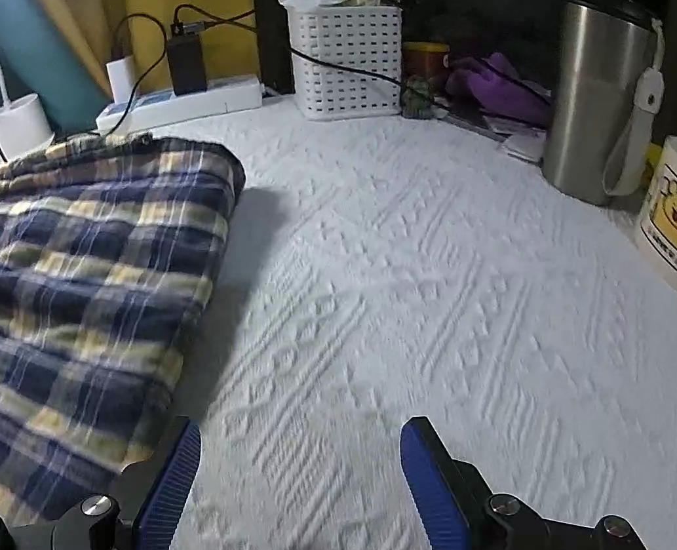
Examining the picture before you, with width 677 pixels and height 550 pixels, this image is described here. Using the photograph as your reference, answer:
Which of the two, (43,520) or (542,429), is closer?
(43,520)

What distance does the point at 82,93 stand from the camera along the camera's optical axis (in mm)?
378

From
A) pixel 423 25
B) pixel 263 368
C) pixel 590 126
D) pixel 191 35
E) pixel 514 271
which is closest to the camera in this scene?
pixel 263 368

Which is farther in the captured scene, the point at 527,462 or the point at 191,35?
the point at 191,35

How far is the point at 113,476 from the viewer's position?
115mm

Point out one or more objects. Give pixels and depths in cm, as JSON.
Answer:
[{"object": "steel tumbler", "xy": [600, 97], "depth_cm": 21.8}, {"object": "white basket", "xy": [347, 61], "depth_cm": 33.8}, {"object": "pants", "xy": [42, 293], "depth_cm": 16.0}]

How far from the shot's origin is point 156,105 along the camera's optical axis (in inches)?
15.16

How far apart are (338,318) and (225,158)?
0.128m

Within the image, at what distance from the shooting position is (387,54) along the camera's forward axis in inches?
13.40

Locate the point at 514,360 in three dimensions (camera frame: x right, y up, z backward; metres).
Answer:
(0.082, -0.037, -0.171)

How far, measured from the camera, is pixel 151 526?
6.4 cm

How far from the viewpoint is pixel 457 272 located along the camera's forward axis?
21.4 centimetres

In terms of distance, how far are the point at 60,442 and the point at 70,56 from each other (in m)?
0.426

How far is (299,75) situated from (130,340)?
0.311 metres

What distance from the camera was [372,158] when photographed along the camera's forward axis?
0.312m

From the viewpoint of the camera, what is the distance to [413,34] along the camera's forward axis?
0.421 meters

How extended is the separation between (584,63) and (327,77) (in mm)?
223

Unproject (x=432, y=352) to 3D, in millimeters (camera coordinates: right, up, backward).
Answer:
(42, -34, -175)
